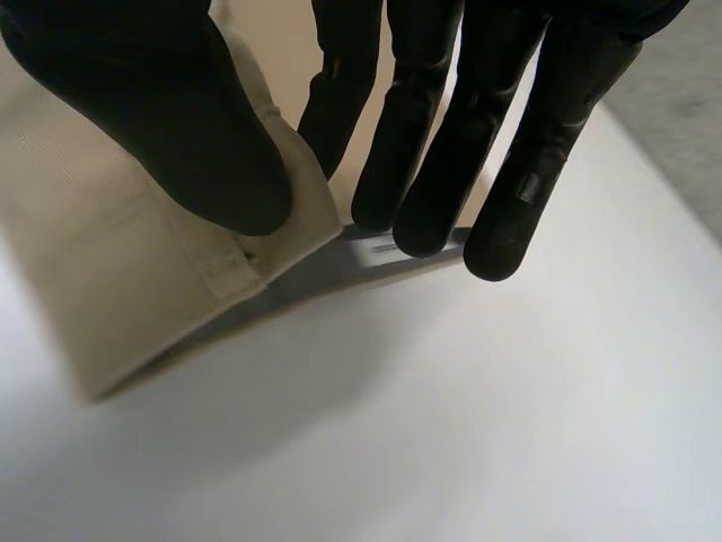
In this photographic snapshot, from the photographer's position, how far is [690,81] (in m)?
0.54

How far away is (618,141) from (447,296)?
38.7 centimetres

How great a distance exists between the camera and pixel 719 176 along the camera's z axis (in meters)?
0.55

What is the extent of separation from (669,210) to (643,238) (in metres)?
0.09

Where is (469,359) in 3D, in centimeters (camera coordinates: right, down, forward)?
(8.9, 7.3, 35.0)

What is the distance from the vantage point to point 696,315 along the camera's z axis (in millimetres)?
474

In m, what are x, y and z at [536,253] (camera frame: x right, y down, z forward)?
(0.173, -0.013, 0.428)

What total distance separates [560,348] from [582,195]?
198 mm

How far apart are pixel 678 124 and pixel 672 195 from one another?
9.1 centimetres

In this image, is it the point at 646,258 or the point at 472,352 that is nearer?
the point at 472,352

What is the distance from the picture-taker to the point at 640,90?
585 mm

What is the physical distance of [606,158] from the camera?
545 mm

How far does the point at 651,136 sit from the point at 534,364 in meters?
0.42

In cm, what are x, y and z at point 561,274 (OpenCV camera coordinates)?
(19.7, 0.7, 42.7)

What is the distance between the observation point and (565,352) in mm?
388

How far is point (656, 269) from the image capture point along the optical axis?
48.3 cm

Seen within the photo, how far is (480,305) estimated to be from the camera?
37.6cm

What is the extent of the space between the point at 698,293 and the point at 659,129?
228 millimetres

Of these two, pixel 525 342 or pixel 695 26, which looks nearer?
pixel 525 342

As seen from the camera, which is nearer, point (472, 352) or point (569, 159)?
point (472, 352)

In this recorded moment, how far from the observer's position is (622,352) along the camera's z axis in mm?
411
